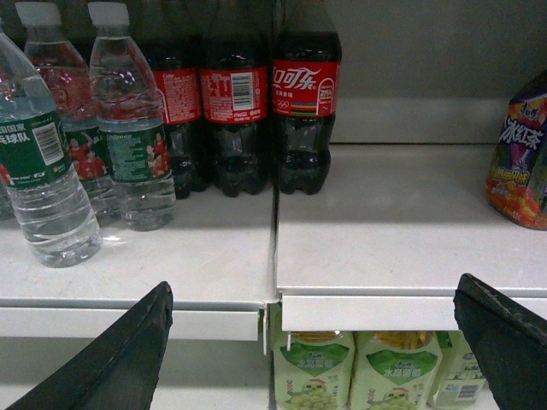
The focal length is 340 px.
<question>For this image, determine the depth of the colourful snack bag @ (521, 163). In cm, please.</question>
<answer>approx. 35.8 cm</answer>
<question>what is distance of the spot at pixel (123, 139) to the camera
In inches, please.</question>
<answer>approx. 12.8 in</answer>
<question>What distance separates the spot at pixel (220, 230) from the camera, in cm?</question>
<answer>approx. 38.5 cm</answer>
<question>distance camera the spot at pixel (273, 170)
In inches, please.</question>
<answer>approx. 17.6 in</answer>
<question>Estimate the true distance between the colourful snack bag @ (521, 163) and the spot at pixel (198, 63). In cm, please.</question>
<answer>approx. 36.1 cm</answer>
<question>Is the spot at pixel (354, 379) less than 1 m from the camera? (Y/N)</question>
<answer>Y</answer>
